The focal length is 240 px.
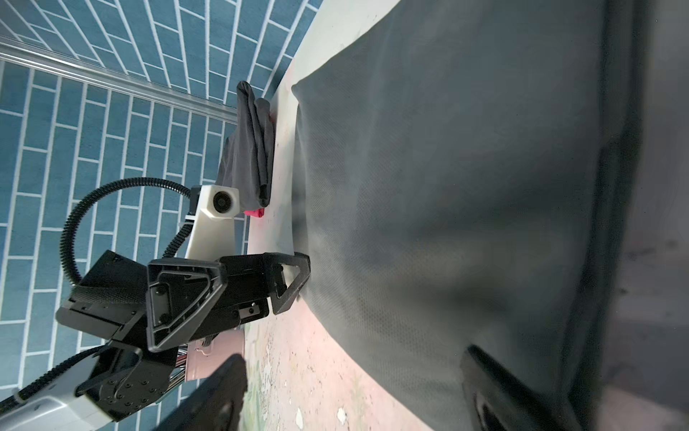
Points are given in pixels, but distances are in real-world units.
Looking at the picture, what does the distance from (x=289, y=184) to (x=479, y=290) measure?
0.313 metres

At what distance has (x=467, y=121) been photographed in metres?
0.104

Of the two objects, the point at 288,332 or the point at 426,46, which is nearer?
the point at 426,46

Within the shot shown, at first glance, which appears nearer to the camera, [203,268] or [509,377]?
[509,377]

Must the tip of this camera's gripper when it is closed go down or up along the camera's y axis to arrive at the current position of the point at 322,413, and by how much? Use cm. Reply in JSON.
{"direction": "down", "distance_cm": 10.6}

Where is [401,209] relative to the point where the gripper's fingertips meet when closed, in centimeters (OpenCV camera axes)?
(2.8, -5.8, 3.3)

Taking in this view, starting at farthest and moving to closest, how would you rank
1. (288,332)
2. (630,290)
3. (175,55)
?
1. (175,55)
2. (288,332)
3. (630,290)

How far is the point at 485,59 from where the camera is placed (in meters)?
0.101

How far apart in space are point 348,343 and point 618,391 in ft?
0.428

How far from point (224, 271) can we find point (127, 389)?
0.215m

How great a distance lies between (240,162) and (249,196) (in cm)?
7.2

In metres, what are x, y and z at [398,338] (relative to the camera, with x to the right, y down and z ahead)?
(0.026, 0.057, 0.130)

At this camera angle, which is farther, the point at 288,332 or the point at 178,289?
the point at 288,332

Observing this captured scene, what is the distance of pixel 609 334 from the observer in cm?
6.7

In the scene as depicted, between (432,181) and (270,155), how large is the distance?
16.50 inches

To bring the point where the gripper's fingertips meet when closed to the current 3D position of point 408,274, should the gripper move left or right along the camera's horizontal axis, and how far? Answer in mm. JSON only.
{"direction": "right", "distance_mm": 31}

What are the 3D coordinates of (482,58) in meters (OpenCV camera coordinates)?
(0.056, -0.066, 0.102)

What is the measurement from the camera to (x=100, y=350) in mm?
255

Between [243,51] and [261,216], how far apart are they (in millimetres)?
303

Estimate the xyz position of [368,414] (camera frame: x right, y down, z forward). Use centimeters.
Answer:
(1.2, 11.6, 15.8)

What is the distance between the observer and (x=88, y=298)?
0.224 metres

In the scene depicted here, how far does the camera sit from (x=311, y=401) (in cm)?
23.6

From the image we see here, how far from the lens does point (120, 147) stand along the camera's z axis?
0.594 metres

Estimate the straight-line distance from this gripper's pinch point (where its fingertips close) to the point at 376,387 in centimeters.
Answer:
7.7

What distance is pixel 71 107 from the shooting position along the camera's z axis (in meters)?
0.553

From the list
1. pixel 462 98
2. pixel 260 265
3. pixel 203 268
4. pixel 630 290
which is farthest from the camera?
pixel 260 265

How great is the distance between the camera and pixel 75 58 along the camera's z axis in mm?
533
